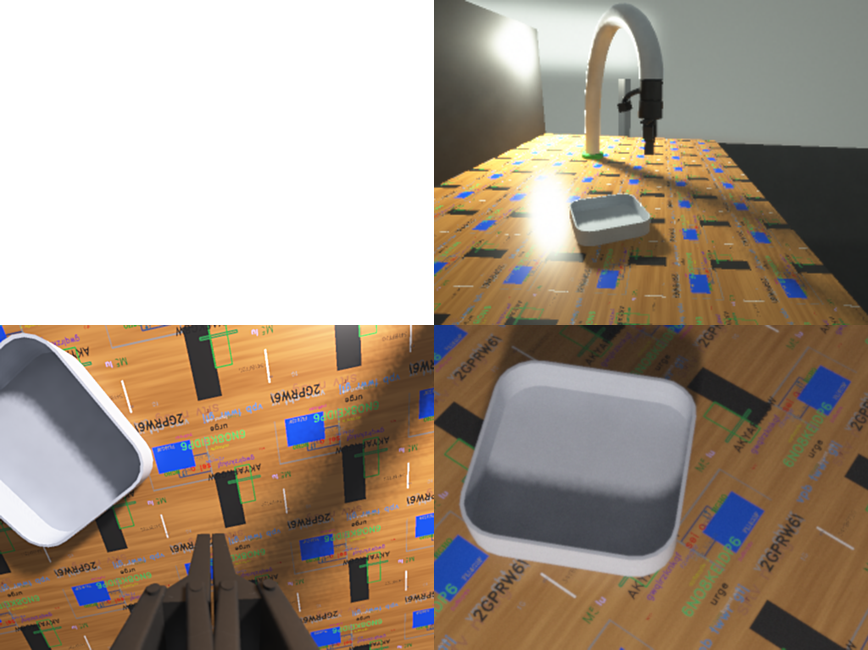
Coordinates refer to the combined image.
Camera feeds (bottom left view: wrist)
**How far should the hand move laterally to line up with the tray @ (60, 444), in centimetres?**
left 16.4 centimetres

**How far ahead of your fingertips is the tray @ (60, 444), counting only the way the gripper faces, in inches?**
4.9 inches

